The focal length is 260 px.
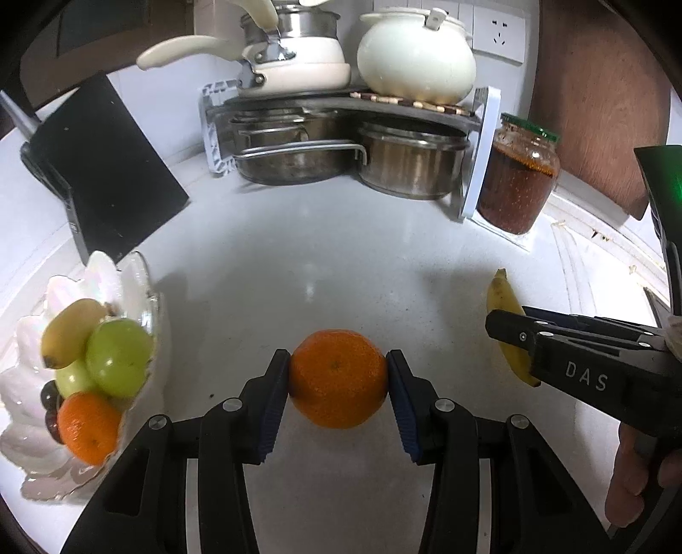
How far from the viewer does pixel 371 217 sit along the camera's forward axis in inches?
11.58

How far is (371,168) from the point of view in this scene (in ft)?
1.064

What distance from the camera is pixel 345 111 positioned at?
0.293 m

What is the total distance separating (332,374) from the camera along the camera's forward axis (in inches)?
3.91

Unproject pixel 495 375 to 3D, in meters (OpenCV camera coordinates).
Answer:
(0.112, 0.061, 0.156)

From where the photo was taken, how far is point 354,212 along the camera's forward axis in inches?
11.83

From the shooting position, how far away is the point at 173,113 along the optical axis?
0.965ft

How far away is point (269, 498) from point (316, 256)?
0.657 ft

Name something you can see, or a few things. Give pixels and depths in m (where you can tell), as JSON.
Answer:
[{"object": "white teapot", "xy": [416, 60]}, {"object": "white petal-shaped fruit bowl", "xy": [30, 405]}, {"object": "orange", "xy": [339, 378], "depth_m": 0.098}, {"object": "white pan", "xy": [294, 64]}, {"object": "banana", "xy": [70, 333]}, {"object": "white rack", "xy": [482, 154], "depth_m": 0.213}]

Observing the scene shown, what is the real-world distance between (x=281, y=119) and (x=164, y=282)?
0.245 m

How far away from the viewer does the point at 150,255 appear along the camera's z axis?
0.249 m

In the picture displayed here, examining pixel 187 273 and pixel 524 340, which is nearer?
pixel 524 340

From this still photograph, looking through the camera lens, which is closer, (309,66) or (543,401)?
(543,401)

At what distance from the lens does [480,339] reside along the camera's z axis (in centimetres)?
17.8

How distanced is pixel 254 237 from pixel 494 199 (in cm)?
28.9

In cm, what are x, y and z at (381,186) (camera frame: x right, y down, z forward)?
(5.9, -14.0, 33.1)

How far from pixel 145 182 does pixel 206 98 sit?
0.167 metres

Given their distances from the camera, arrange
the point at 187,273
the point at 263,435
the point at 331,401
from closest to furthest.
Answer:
1. the point at 263,435
2. the point at 331,401
3. the point at 187,273
